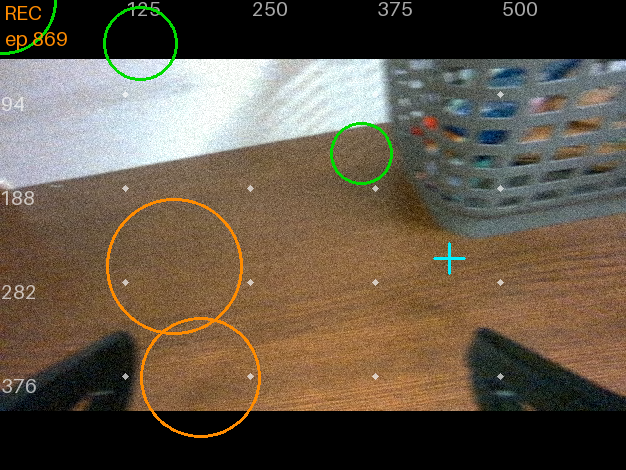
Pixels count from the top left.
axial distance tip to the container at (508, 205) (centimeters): 21.2
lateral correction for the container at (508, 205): right
